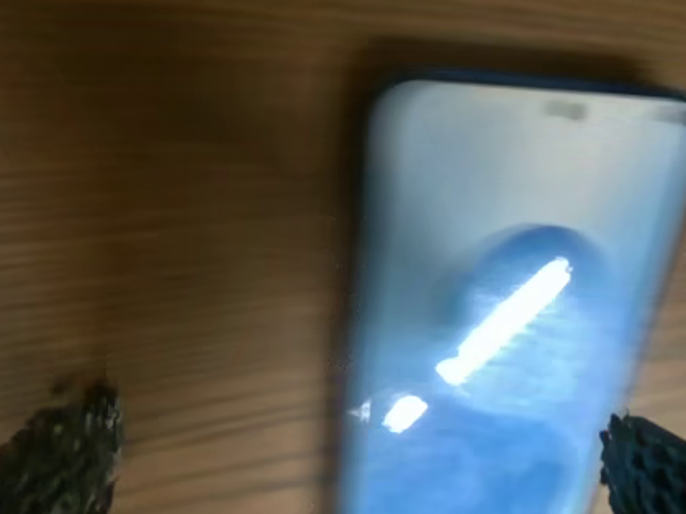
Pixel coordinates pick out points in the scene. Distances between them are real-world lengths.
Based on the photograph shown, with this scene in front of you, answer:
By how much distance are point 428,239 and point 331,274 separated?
2.0 centimetres

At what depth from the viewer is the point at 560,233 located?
4.46 inches

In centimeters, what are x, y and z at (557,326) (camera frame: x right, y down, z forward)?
(5.1, 1.7, 12.4)

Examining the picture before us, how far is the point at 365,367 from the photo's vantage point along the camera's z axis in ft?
0.370

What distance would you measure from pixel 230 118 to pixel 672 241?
0.115m

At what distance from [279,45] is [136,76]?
0.023 metres

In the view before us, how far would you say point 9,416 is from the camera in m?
0.097

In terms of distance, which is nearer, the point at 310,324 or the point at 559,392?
the point at 310,324

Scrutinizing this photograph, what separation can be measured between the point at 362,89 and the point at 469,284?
0.149 feet

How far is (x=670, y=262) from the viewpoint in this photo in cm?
13.7

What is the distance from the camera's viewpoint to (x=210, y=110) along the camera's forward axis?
8.8cm

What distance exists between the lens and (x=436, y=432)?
0.408 ft

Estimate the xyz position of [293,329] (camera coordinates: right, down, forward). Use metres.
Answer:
(-0.010, 0.015, 0.109)

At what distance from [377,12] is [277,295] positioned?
0.055 meters

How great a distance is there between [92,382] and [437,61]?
3.40 inches

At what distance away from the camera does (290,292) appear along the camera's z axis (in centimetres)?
10.5

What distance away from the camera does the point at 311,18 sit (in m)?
0.088

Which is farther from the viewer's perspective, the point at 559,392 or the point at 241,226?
the point at 559,392

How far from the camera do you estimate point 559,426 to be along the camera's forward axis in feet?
0.452

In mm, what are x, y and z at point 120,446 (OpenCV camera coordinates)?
(-43, 37, 106)

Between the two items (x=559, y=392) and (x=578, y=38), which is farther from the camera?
(x=559, y=392)
